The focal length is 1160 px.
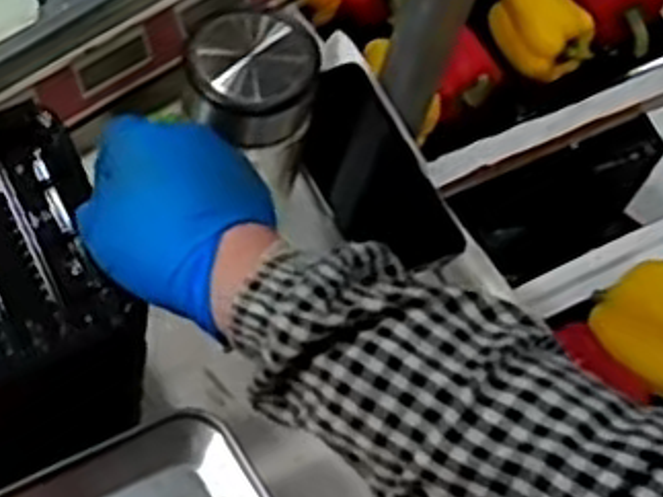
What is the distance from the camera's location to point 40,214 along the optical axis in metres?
0.59

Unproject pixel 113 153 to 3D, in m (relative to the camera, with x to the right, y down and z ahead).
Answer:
(-0.100, -0.044, 0.529)

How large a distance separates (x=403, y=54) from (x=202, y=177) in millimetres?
332

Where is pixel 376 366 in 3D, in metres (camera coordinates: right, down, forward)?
(0.016, 0.045, 0.443)

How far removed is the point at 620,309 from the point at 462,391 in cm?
59.3

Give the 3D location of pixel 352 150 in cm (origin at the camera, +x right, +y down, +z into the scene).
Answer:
(1.3, -7.7, 95.9)

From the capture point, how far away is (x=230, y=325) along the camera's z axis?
47.9 centimetres

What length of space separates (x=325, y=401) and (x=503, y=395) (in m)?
0.07

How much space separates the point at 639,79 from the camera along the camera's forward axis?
126.8 cm

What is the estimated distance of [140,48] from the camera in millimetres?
791

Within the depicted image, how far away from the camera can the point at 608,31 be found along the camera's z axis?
49.74 inches

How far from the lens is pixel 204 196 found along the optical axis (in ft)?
1.64

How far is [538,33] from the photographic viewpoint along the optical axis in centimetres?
121.2

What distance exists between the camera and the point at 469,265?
0.81m

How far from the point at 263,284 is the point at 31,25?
35.1 cm

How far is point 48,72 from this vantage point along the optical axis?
751 millimetres
